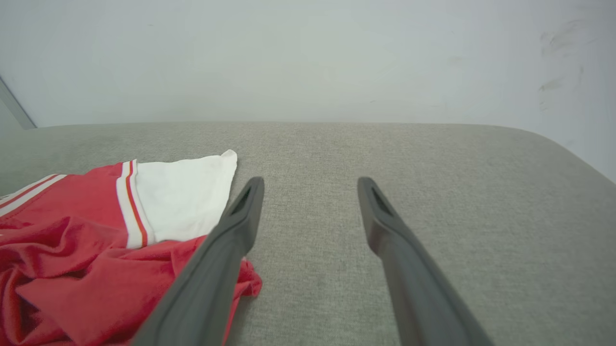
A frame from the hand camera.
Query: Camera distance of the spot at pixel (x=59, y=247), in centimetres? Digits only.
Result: 14.6
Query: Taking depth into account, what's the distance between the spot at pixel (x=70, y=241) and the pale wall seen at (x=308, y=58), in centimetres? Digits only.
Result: 48.5
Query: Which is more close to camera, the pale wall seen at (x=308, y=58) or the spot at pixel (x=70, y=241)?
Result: spot at pixel (x=70, y=241)
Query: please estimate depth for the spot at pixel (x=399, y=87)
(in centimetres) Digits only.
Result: 51.4
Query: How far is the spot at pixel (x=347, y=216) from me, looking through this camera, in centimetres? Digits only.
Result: 21.2
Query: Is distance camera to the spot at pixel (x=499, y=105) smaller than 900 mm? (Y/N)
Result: Y.
